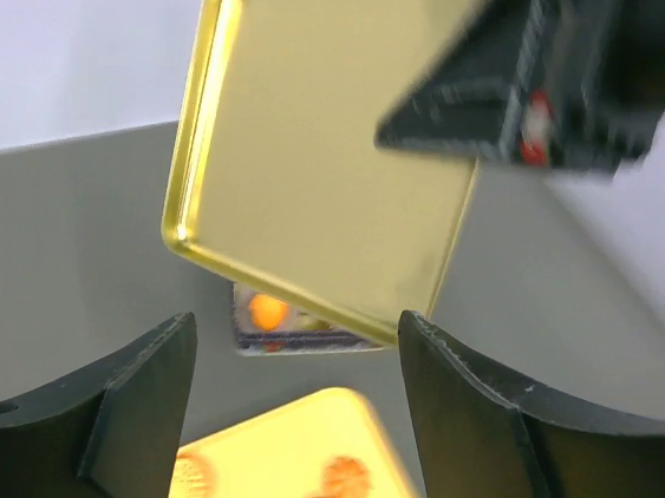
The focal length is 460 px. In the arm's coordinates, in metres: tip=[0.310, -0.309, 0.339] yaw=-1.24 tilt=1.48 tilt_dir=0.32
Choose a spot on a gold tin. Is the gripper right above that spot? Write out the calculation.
Gold tin: at (285, 201)
Going straight down, the gripper lands at: (250, 488)
Error right in the picture ≈ 0.000 m
Error up in the picture ≈ 0.105 m
Picture right, in the arm's axes = (cos(yaw), sin(yaw)) = (cos(-1.24), sin(-1.24)) = (0.325, -0.946)
Picture up, in the arm's axes = (-sin(yaw), cos(yaw)) = (0.946, 0.325)
Move = error right × picture right + error up × picture up = 0.000 × (0.325, -0.946) + 0.105 × (0.946, 0.325) = (0.099, 0.034) m
Target = tip + move = (0.310, -0.309) + (0.099, 0.034) = (0.409, -0.275) m
Length of the move = √(0.099² + 0.034²) = 0.105 m
Lined up (within 0.02 m)? 0.105 ≥ 0.02, so no
